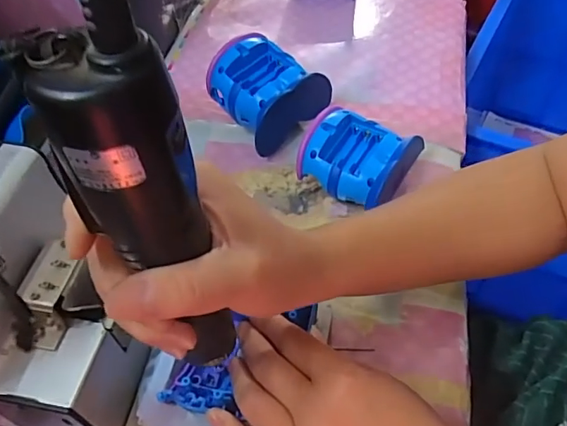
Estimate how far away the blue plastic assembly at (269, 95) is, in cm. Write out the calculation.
Endpoints: (227, 42), (300, 125)
Real size ~ 10.6 cm
Apparent size = sqrt((300 - 227)**2 + (125 - 42)**2) = 111 px
Focal length ~ 500 px
Depth = focal length * real size / apparent size = 500 * 10.6 / 111 = 47.7 cm
